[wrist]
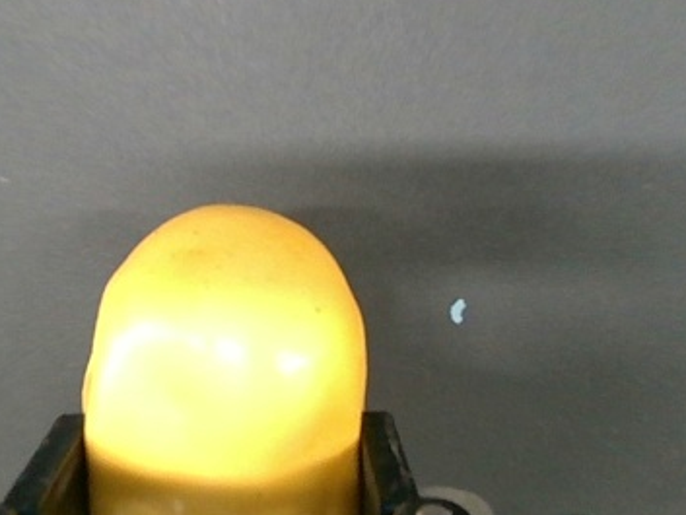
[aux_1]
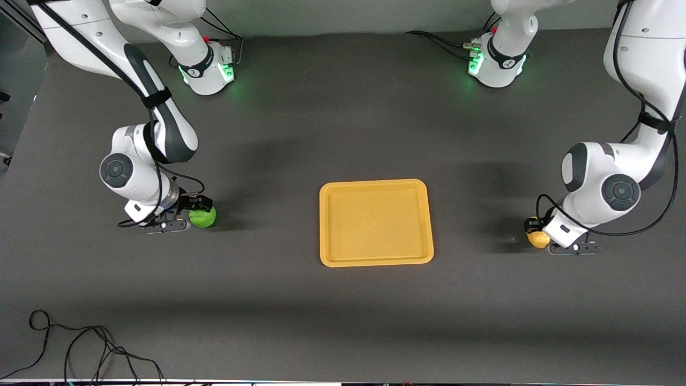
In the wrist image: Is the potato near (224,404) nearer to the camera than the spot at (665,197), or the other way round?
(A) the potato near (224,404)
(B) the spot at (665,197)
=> A
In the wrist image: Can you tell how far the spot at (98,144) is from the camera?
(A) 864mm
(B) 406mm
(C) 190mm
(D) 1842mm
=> C
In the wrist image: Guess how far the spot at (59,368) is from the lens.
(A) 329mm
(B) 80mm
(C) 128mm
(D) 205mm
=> D
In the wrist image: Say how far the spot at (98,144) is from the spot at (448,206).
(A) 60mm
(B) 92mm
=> B
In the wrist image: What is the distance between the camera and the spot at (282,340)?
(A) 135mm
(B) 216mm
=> A
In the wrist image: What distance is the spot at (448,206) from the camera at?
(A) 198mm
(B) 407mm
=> A
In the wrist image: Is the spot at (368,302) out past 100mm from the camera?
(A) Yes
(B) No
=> A
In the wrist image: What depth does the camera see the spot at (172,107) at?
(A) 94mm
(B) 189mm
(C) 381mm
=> B
